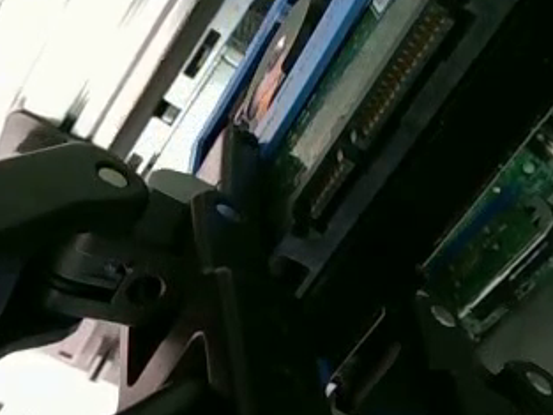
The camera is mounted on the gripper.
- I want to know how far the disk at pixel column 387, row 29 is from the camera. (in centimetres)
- About 12.0 cm.
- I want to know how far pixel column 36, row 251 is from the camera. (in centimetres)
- About 9.4 cm.
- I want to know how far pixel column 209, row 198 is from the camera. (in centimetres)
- About 12.4 cm.
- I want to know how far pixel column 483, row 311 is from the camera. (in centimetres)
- About 59.4 cm.
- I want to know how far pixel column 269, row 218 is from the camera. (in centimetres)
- About 13.1 cm.
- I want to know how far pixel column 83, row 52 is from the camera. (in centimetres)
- About 51.7 cm.
